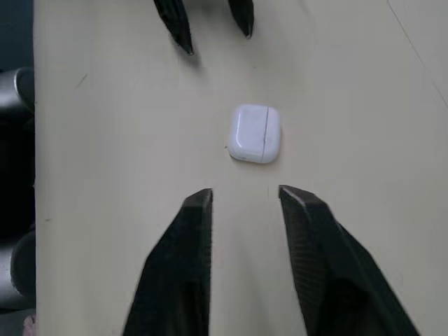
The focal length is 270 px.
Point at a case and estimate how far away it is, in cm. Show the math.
Pixel: (255, 133)
Edge pixels: (230, 129), (281, 137)
Size in the image = √((281 − 230)² + (137 − 129)²) = 52 px
Real size ≈ 4.4 cm
Distance = focal length × real size ÷ size in the image = 270 × 4.4 ÷ 52 = 22.8 cm
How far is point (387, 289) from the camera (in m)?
0.061
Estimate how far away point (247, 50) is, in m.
0.277
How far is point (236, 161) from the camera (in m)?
0.237
